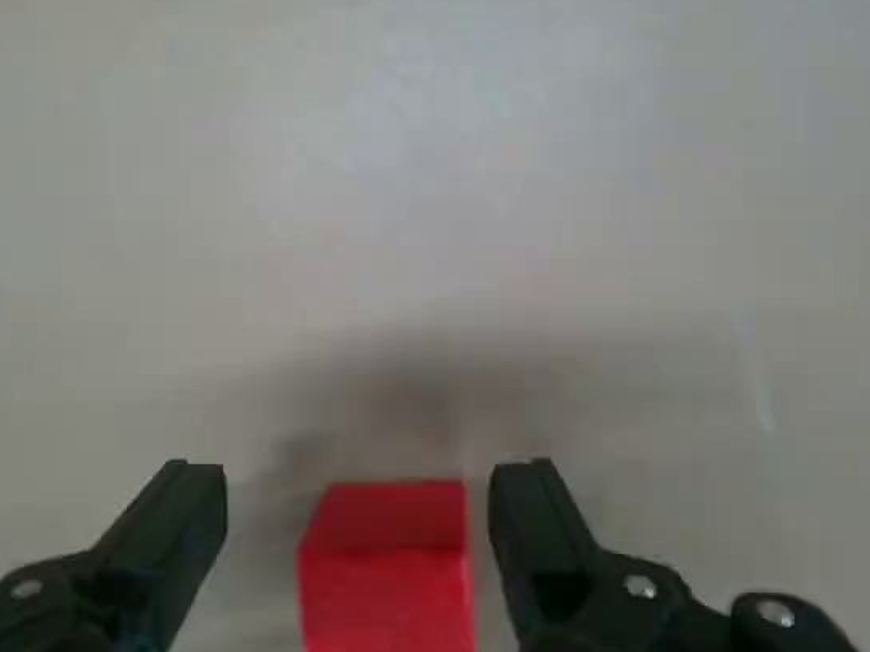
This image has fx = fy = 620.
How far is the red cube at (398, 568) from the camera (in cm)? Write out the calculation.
Real size ≈ 4.9 cm
Opposite edges: (296, 571), (470, 567)
Size in the image = √((470 - 296)² + (571 - 567)²) = 174 px
Depth = focal length · real size / size in the image = 620 · 4.9 / 174 = 17.5 cm
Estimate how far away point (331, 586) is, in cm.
17.3
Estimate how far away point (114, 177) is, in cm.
22.0
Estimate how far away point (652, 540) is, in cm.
21.5
